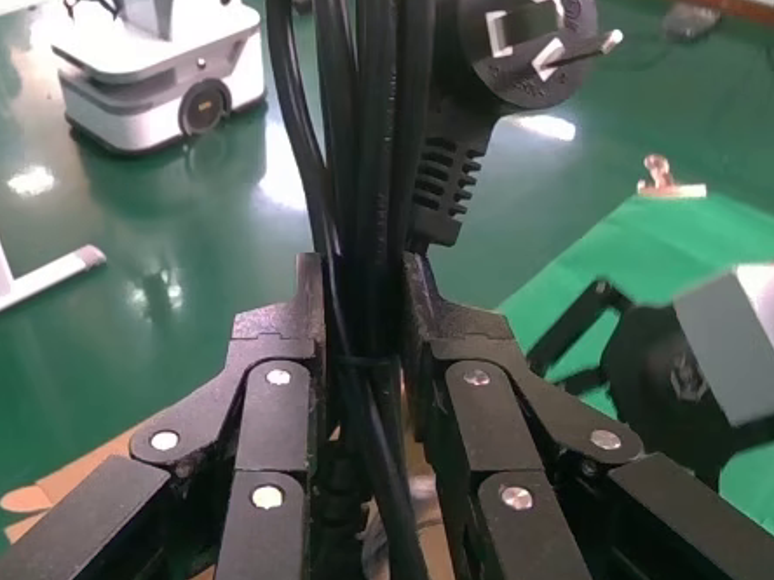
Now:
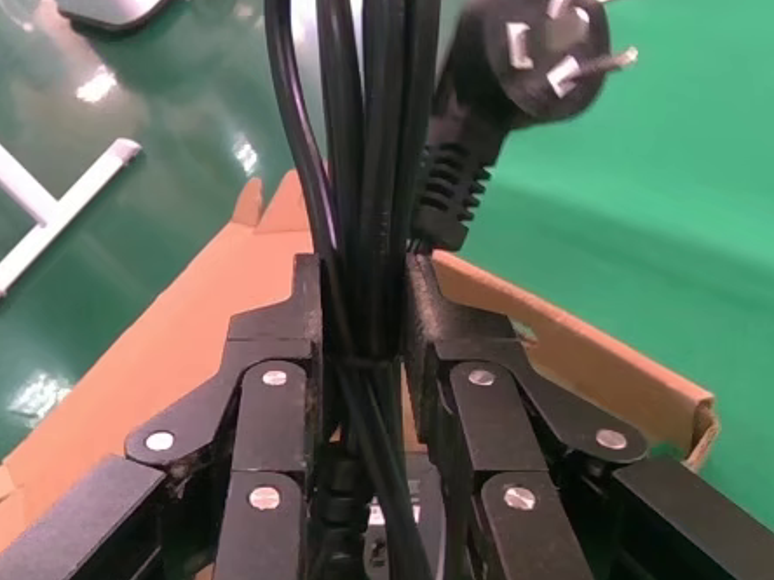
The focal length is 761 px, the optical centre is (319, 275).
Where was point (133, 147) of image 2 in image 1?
[99, 256]
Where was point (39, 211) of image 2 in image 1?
out of view
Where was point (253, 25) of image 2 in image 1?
[238, 191]
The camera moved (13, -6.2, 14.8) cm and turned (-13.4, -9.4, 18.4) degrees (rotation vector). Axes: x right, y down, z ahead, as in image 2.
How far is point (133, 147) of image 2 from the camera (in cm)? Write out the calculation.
Same point in image 1: (99, 256)
Lens distortion: small
Without the rotation = (99, 256) rotated by (13.4, 9.4, -18.4) degrees = (201, 131)
Shift in x = 201 − 133 = 68 px
Pixels from centre = 201 − 319 = -118 px
Depth = (focal length × move right − pixels from centre × move ahead) / shift = (761 × 13 − (-118) × 14.8) / 68 = (9893 − (-1746.4)) / 68 = 11639.4 / 68 = 171.2 cm
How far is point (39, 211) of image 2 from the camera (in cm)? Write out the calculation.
Same point in image 1: out of view, so can't triangulate
Depth ≈ 160.6 cm
